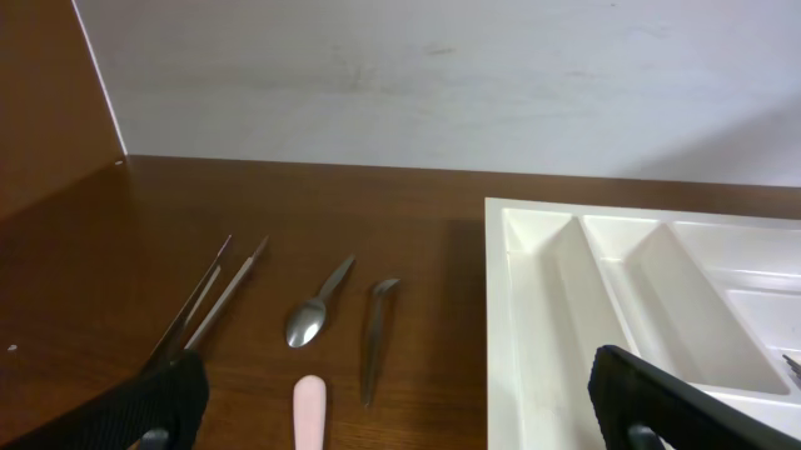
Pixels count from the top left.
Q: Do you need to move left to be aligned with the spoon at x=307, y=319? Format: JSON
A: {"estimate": true}
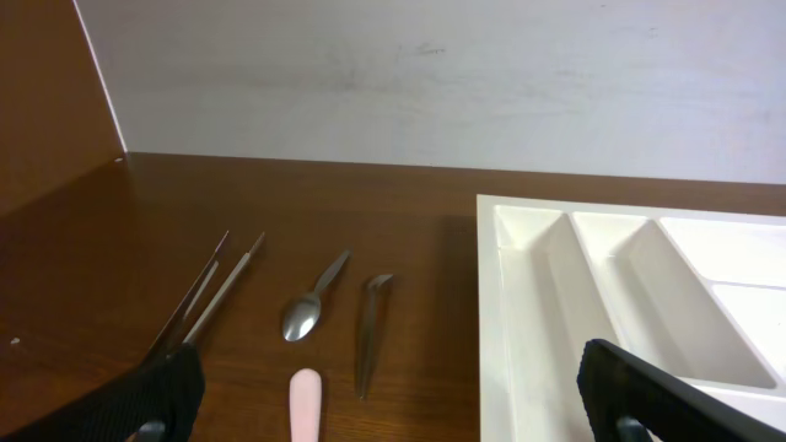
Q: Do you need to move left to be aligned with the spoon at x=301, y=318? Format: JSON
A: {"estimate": true}
